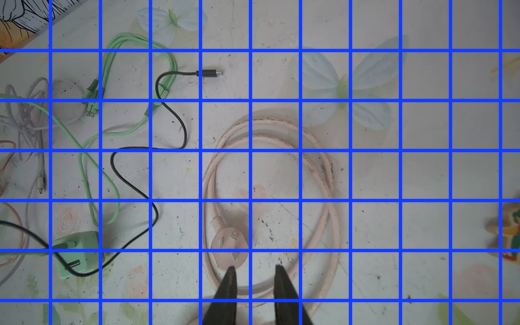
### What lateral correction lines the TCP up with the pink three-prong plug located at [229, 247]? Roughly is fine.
Left by 2 centimeters

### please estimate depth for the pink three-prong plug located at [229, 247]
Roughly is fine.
Approx. 17 centimeters

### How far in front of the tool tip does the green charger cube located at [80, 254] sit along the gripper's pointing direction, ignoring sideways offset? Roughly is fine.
Approx. 8 centimeters

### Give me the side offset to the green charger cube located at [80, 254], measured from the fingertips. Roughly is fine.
Left by 19 centimeters

